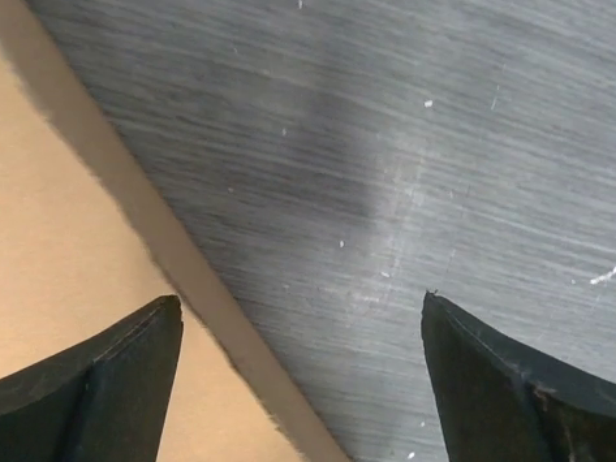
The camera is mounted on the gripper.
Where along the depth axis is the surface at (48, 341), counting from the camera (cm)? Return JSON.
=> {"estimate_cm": 19.5}
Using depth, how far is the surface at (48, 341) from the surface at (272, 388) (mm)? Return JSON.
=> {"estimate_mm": 89}
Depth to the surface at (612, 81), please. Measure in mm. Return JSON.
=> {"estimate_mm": 177}
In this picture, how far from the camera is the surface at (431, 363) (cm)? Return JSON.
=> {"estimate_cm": 13.9}
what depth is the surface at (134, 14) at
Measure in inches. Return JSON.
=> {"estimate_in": 6.3}
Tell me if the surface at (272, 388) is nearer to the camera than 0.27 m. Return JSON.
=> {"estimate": true}
